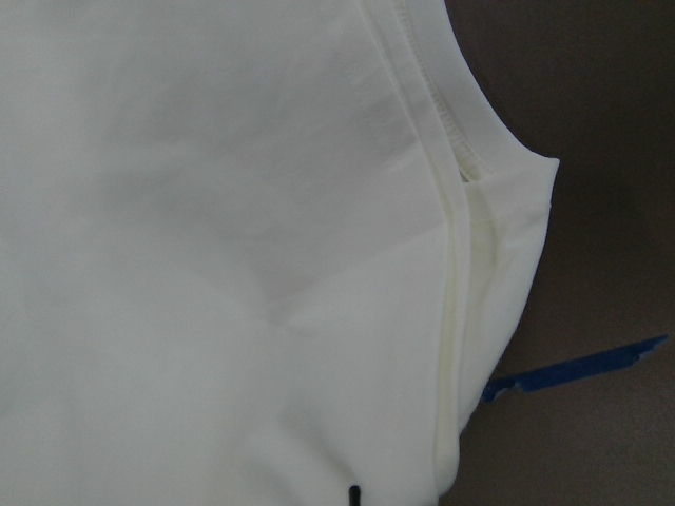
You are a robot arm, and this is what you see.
I want to know how far point (597, 281) is from the camera.
=> About 226 mm from the camera.
Tell me how far it is between point (332, 119) and point (42, 117).
=> I get 171 mm.
Identify whichever of point (332, 119) and point (74, 250) lies farther from the camera.
=> point (74, 250)
From point (597, 281), how far is point (248, 290)?
=> I'd say 172 mm.
